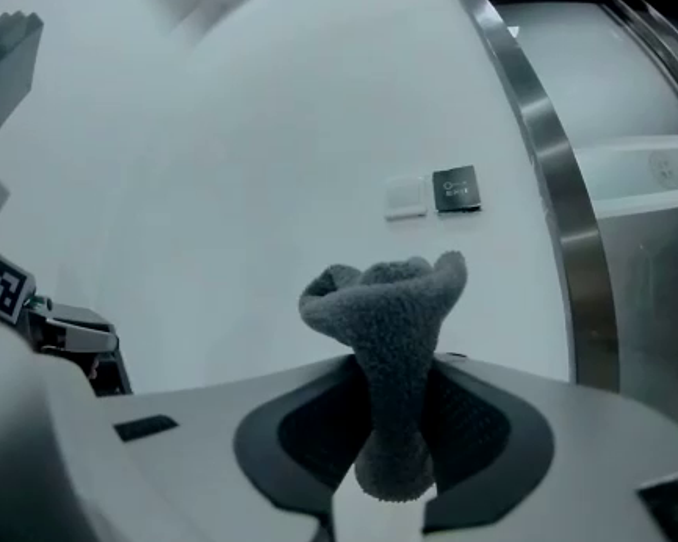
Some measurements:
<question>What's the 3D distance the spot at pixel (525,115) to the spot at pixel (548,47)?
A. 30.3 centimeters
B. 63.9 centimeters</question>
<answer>B</answer>
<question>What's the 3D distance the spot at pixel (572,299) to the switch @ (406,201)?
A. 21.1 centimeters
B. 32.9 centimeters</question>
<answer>B</answer>
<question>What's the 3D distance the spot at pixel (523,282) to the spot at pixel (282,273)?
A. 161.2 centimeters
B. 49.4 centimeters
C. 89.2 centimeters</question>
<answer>B</answer>
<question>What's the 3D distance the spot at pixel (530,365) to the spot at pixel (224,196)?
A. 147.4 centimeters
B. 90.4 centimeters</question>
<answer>B</answer>
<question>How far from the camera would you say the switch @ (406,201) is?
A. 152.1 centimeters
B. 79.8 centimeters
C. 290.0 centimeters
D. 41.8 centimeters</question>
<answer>D</answer>
